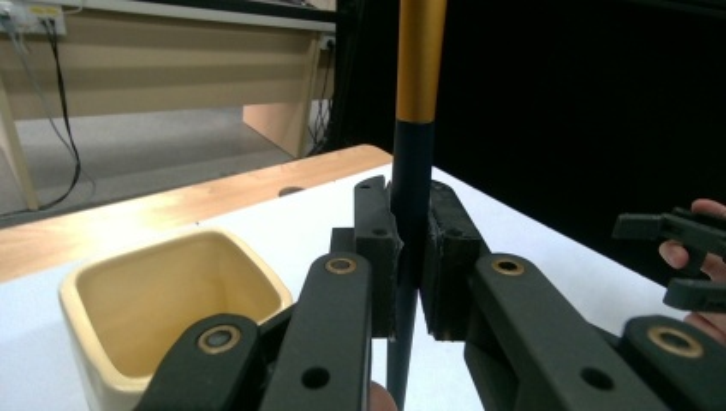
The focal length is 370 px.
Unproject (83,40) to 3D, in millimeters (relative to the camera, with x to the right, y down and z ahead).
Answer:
(-906, -535, 1192)

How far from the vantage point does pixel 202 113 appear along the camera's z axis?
2.369 m

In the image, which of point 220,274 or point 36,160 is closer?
point 220,274

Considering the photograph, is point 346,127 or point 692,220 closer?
point 692,220

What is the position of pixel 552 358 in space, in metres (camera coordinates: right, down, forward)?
(0.027, 0.022, 0.052)

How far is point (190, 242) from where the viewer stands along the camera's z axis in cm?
20.9

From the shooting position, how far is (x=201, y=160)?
6.220ft

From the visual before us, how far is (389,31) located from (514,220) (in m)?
1.008

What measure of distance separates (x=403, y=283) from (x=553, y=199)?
1.006m

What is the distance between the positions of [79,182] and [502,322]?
1.914 m

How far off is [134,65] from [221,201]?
1187 mm

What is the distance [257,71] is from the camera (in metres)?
1.681

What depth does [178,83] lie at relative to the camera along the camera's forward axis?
1471mm

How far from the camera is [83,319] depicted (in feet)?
0.494

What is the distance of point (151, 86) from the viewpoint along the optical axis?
140.7cm

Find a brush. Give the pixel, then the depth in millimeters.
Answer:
(410, 213), 91 millimeters

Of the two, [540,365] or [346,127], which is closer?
[540,365]

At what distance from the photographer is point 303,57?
71.11 inches
